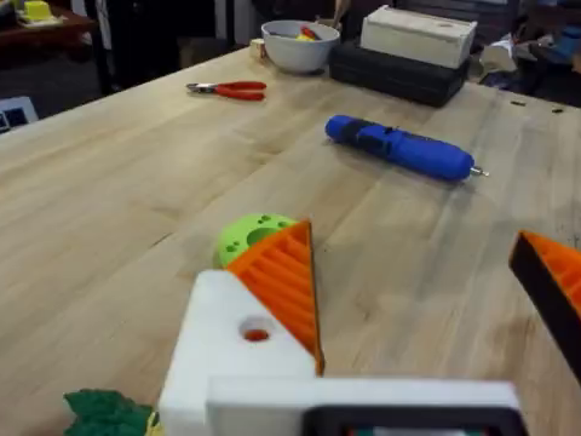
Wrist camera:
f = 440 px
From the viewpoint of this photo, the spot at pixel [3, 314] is 35.5 cm away.
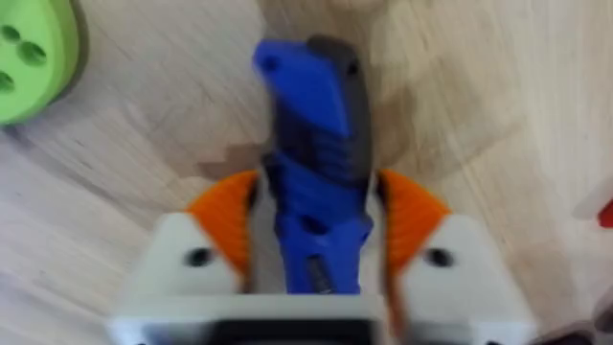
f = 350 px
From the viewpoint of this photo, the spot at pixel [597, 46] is 18.9 cm away.
